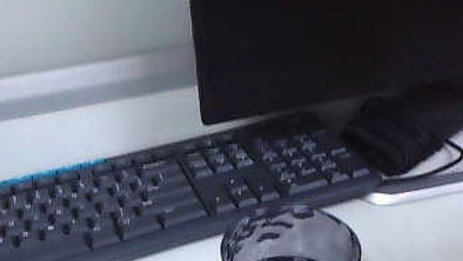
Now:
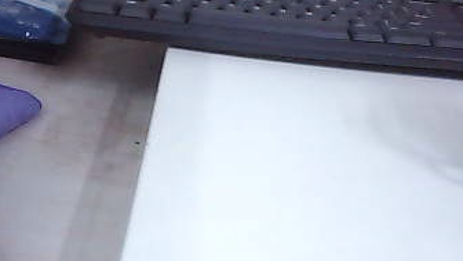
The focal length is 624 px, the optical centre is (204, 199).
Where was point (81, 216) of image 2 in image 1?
out of view
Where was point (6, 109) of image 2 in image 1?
out of view
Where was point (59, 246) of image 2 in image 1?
out of view
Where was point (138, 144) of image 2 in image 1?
out of view
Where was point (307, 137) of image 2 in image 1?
out of view
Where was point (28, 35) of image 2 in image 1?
out of view
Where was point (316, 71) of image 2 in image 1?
out of view
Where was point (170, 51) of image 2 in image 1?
out of view
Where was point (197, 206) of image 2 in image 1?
out of view
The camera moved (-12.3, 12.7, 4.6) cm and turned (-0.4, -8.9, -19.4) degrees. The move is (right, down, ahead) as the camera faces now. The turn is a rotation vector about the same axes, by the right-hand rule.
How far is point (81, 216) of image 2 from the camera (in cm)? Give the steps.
In image 1: out of view, so can't triangulate
Depth ≈ 36.6 cm
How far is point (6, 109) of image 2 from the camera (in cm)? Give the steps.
In image 1: out of view, so can't triangulate
Depth ≈ 42.5 cm
